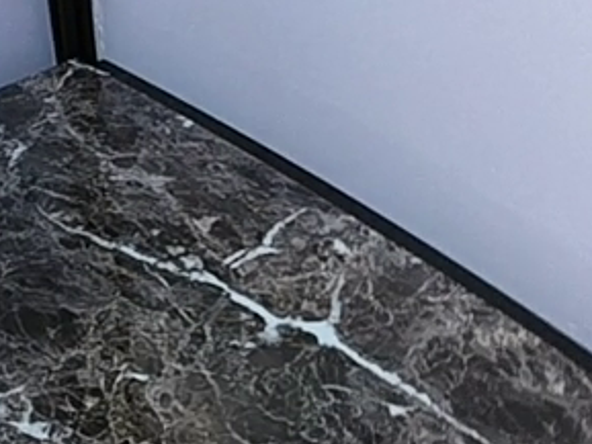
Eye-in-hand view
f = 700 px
The point at (271, 125) and the point at (19, 267): which one is nearer to the camera? Tell me briefly.
Answer: The point at (19, 267) is the nearer one.
What's the depth of the point at (17, 408) in this frame? (Unit: centimetres) Tell me briefly.
Answer: Its depth is about 29.5 cm.
Which object lies further away from the lens, the point at (363, 15) or the point at (89, 309)? Tell me briefly.
Answer: The point at (363, 15) lies farther out.
Need depth of the point at (496, 150) from the camera. (Unit: centimetres) Tell me briefly.
Answer: It's 37.7 cm away.
